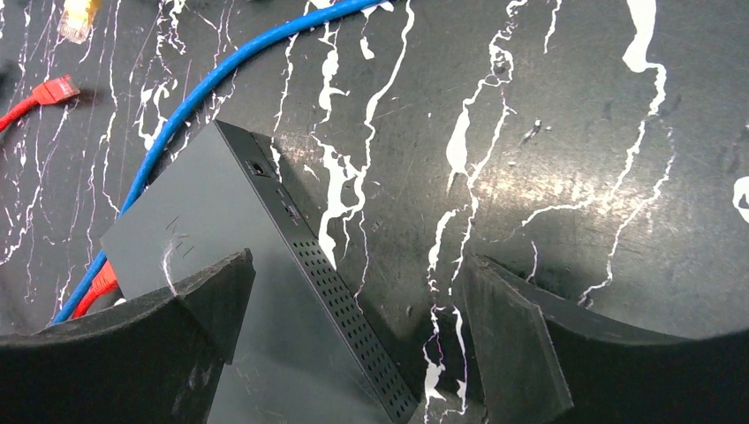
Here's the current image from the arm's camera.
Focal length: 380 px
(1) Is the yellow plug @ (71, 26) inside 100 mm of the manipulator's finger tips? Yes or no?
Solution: No.
